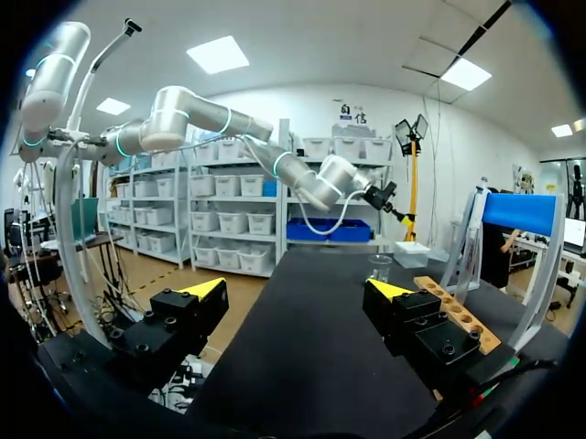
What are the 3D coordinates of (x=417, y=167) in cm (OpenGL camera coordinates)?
(162.5, 61.7, -217.9)

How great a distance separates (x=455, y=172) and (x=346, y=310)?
9.789ft

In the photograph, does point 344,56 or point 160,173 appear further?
point 160,173

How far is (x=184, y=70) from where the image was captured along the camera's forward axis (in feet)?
5.627

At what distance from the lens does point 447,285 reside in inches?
15.84

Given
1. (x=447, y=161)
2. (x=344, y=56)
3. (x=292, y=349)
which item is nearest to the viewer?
(x=292, y=349)

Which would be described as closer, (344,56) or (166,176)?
(344,56)

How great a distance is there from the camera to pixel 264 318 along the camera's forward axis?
1.101 feet

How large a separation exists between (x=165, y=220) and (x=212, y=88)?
2.172 metres

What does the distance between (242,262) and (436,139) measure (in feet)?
10.157

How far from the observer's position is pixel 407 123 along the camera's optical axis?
167.0 centimetres

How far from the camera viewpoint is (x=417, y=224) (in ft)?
7.366

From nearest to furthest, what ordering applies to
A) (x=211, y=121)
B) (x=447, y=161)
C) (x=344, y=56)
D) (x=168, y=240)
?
(x=211, y=121)
(x=344, y=56)
(x=447, y=161)
(x=168, y=240)

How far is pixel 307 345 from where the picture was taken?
0.862 feet

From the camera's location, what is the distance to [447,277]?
1.181 ft

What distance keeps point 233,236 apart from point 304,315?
1838 mm

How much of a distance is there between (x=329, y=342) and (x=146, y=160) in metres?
3.525

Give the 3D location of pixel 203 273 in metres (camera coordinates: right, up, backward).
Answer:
(-1.168, -0.744, -2.146)

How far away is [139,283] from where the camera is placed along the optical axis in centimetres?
155.8

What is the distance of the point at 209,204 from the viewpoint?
102.14 inches

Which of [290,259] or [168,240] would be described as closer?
[290,259]

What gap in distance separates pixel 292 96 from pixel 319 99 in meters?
0.374

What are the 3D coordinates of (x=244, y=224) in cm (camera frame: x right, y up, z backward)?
(-61.3, -12.5, -218.7)
